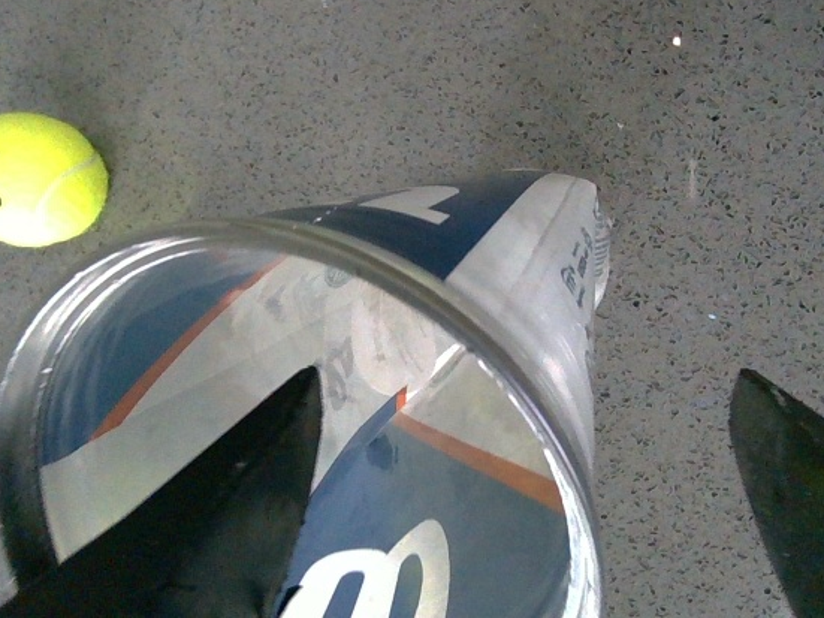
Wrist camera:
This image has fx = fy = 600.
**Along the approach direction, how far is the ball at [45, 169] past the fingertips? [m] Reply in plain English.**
0.200m along the approach axis.

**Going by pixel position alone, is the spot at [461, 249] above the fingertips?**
Yes.

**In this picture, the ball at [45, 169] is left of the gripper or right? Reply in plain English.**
My answer: left.

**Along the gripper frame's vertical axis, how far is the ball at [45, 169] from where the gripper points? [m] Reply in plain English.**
Go 0.035m down.

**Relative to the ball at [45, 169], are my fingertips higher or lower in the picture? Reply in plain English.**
The fingertips are lower in the picture.

